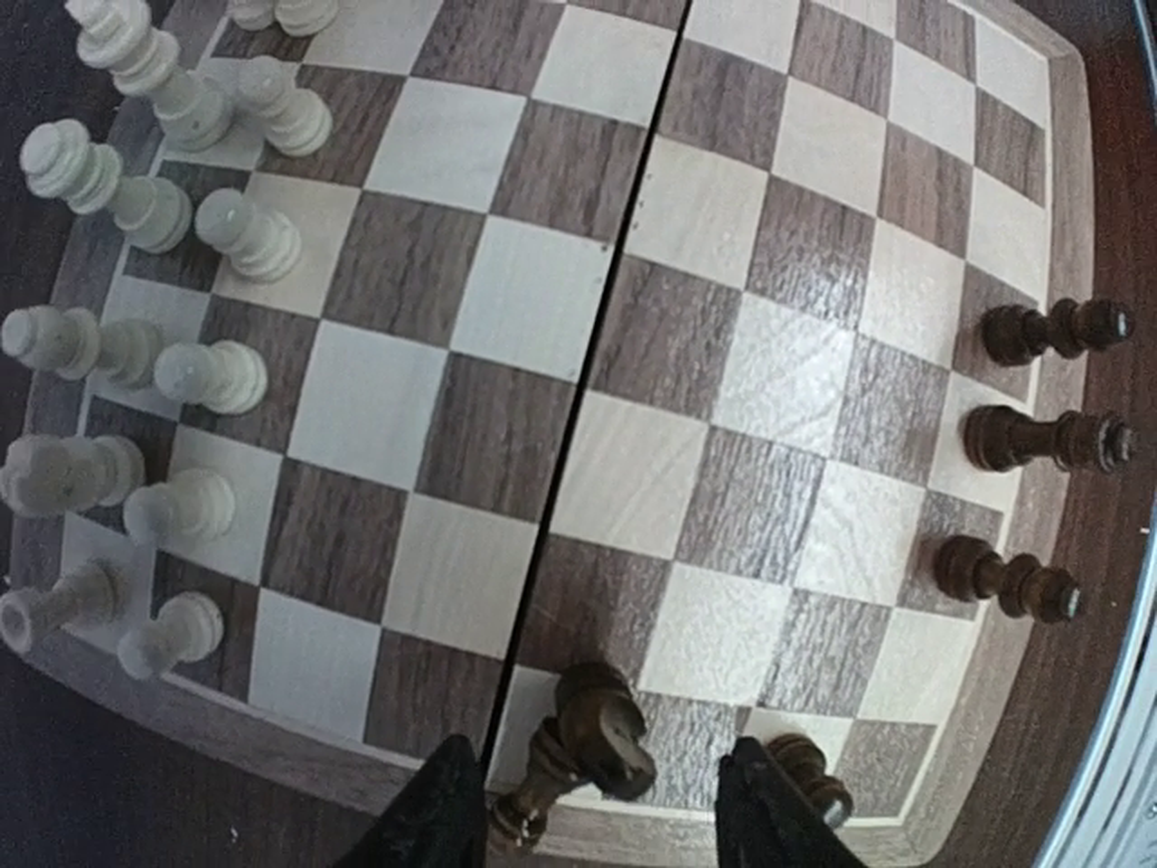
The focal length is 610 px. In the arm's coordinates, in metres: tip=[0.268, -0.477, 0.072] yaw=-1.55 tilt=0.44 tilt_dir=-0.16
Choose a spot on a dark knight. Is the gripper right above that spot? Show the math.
Dark knight: at (606, 724)
Going straight down, the gripper lands at: (601, 767)
Gap right in the picture ≈ 0.001 m
Gap up in the picture ≈ 0.006 m
Picture right, in the arm's axes = (cos(yaw), sin(yaw)) = (cos(-1.55), sin(-1.55)) = (0.021, -1.000)
Picture up, in the arm's axes = (-sin(yaw), cos(yaw)) = (1.000, 0.021)
Move = gap right × picture right + gap up × picture up = 0.001 × (0.021, -1.000) + 0.006 × (1.000, 0.021) = (0.006, -0.001) m
Goal = tip + move = (0.268, -0.477) + (0.006, -0.001) = (0.274, -0.478) m
Length of the move = √(0.006² + (-0.001)²) = 0.006 m
Lined up (within 0.02 m)? 0.006 < 0.02, so yes
